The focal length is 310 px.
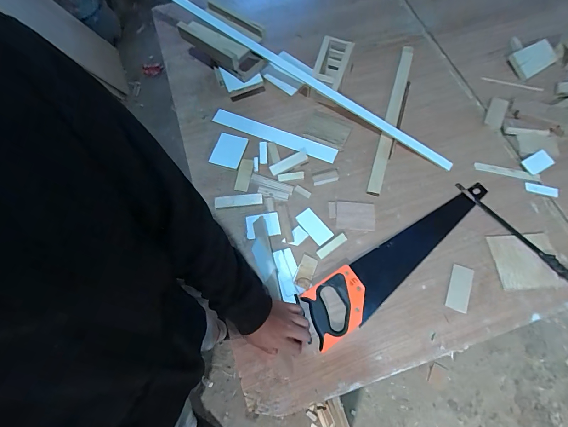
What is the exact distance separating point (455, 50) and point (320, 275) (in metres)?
0.818

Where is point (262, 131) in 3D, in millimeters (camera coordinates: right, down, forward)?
(-58, -218, 834)

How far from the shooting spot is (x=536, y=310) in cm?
64.5

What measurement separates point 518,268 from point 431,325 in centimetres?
23.7

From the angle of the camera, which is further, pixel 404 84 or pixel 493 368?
pixel 493 368

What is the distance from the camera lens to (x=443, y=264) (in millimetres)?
683

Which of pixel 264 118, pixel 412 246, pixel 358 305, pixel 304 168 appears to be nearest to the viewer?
pixel 358 305

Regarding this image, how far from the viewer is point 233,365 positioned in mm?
1287

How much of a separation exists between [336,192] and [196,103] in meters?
0.462

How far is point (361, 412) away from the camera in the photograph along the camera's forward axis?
4.045ft

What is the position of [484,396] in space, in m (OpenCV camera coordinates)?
(0.789, 0.722, 1.231)

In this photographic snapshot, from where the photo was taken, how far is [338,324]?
25.05 inches

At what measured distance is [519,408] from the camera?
121.6cm

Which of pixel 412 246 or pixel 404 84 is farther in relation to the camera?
pixel 404 84

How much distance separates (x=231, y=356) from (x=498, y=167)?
115.4 centimetres

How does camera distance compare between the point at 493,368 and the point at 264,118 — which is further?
the point at 493,368

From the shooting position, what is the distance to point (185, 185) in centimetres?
40.9

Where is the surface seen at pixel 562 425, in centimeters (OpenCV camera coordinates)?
(106.1, 80.8, 119.0)

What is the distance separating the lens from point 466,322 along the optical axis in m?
0.639

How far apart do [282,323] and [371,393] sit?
94.6cm

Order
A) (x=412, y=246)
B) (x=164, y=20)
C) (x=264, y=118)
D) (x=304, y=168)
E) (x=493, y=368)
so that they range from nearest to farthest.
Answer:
(x=412, y=246) < (x=304, y=168) < (x=264, y=118) < (x=164, y=20) < (x=493, y=368)

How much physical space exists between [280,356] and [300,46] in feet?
3.061

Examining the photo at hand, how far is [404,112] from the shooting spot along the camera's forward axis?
0.842 m
